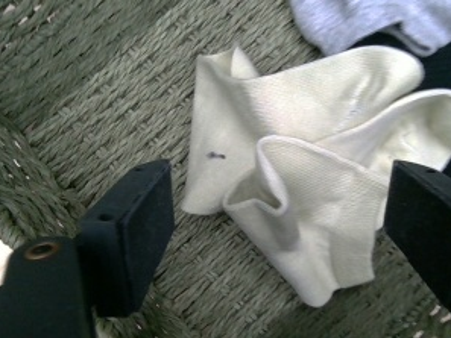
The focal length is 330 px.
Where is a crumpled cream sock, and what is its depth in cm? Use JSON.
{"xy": [316, 188], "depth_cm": 13.6}
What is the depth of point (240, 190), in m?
0.146
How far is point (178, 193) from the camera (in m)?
0.181
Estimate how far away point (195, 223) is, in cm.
18.1
